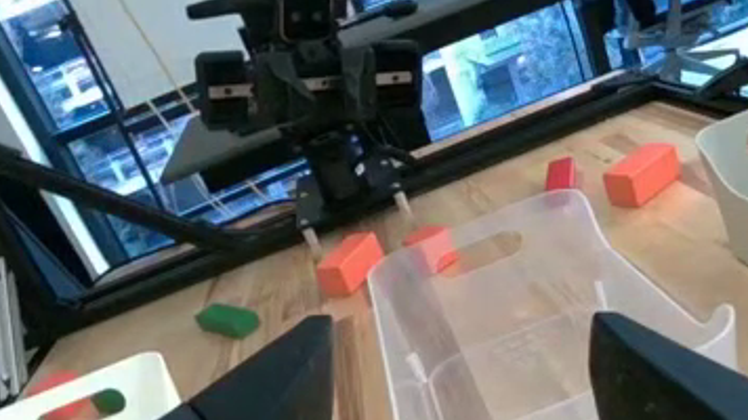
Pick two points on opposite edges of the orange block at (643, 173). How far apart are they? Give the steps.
Actual size ≈ 6.8 cm
Endpoints: (609, 197), (675, 152)
Apparent size = √((675 - 609)² + (197 - 152)²) = 80 px
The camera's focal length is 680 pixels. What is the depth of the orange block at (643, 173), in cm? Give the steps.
Depth = focal length · actual size / apparent size = 680 · 6.8 / 80 = 57.8 cm
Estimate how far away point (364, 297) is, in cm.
57.5
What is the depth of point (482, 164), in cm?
76.5
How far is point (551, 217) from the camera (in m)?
0.436
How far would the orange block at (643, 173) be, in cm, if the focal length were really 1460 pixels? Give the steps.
Depth = focal length · actual size / apparent size = 1460 · 6.8 / 80 = 124.1 cm
